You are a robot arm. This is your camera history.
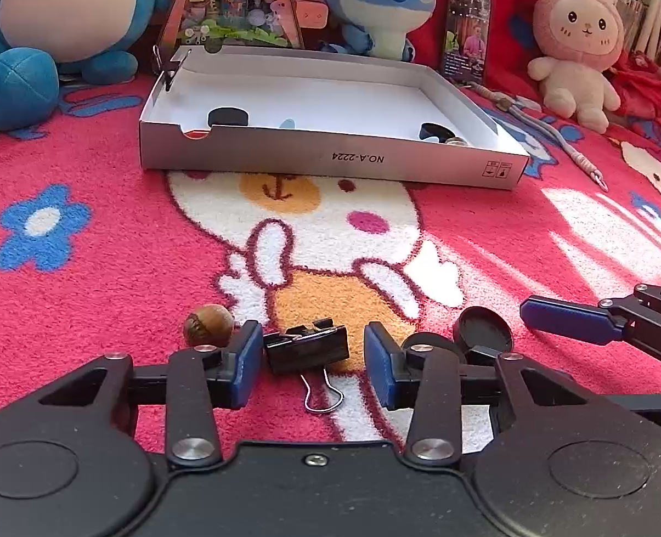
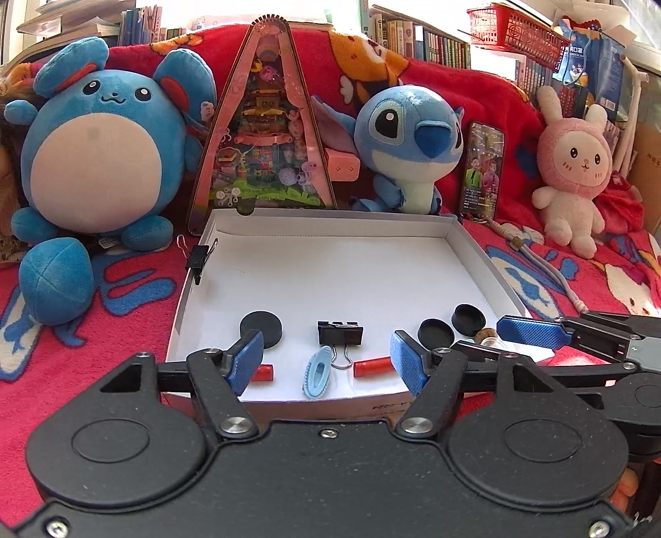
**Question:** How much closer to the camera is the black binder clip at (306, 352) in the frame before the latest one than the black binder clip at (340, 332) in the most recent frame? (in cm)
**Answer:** 7.6 cm

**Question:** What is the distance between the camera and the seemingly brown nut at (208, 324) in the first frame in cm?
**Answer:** 16.1 cm

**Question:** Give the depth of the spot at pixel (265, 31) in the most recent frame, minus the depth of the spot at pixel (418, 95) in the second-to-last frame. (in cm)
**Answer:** -22.9 cm

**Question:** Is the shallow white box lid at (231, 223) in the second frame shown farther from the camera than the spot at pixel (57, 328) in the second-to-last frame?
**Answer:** yes

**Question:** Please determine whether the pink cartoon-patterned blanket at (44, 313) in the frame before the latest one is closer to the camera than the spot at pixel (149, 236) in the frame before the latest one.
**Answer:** yes

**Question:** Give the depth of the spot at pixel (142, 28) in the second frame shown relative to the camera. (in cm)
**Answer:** 25.7 cm

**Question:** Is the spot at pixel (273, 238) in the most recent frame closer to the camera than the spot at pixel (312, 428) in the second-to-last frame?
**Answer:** no

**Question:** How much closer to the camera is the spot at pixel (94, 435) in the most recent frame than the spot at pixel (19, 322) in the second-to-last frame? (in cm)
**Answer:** 10.6 cm

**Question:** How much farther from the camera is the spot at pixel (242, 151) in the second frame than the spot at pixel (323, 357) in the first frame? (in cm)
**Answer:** 15.5 cm

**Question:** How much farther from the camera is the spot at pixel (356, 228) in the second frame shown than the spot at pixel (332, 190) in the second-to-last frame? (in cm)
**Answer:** 9.4 cm

